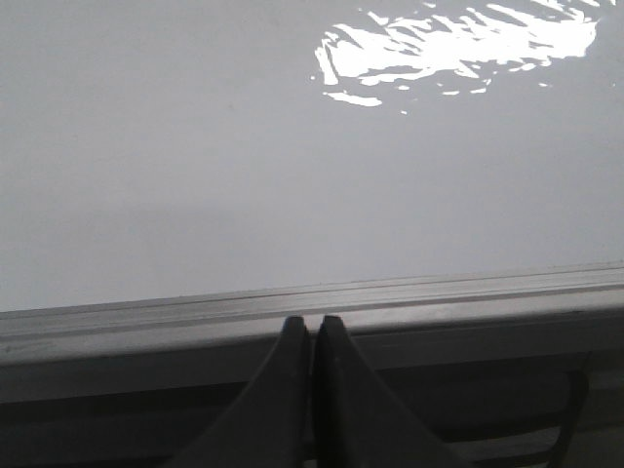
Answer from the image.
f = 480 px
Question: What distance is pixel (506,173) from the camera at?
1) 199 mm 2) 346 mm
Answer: 1

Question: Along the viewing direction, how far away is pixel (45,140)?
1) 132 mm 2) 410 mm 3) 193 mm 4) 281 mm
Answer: 3

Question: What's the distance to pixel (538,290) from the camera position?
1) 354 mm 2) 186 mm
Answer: 2

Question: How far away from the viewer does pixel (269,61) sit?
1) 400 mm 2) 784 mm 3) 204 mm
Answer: 3

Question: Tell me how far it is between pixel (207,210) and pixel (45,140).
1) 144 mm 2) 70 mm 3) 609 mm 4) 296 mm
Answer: 2

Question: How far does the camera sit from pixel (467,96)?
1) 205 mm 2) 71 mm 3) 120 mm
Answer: 1

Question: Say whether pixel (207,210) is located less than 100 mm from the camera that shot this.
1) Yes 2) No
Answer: 2

